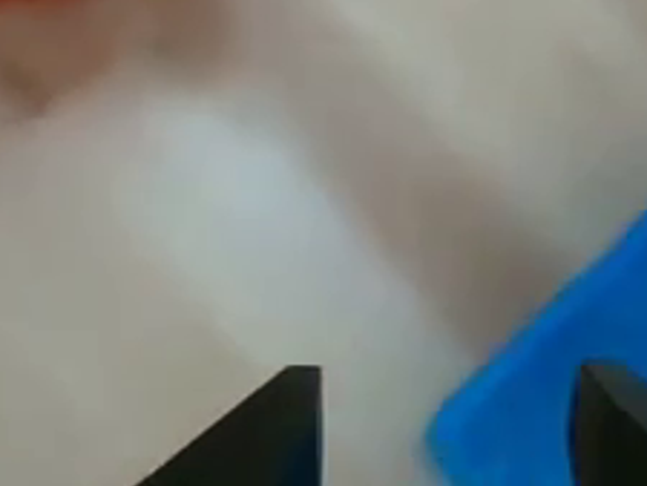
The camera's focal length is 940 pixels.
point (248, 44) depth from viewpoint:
0.257 metres
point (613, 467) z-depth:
0.087 metres
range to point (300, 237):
0.250 metres
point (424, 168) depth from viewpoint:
0.261 metres
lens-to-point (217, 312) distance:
0.243 metres
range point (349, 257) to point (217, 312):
0.038 metres
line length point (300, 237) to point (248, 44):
0.055 metres
